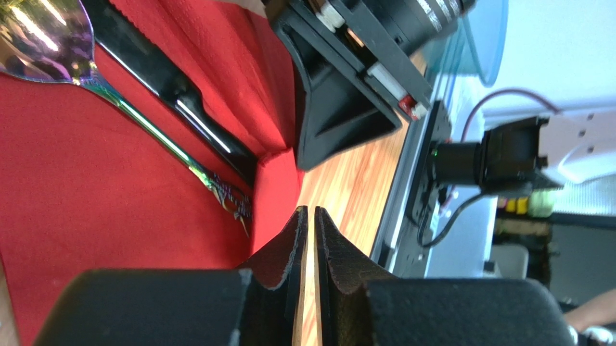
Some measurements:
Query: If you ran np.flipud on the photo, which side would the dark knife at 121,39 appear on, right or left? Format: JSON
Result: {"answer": "left"}
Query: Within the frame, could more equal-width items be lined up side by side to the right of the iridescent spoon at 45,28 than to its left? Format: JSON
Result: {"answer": "yes"}
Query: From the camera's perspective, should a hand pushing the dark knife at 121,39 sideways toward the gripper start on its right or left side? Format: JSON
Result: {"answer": "left"}
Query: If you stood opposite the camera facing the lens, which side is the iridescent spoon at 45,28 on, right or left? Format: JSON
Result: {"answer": "right"}
